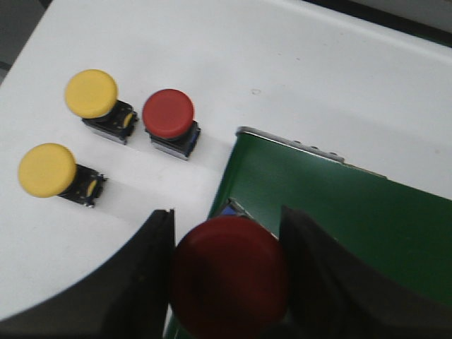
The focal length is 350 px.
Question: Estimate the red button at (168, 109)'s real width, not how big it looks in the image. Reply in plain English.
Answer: roughly 0.037 meters

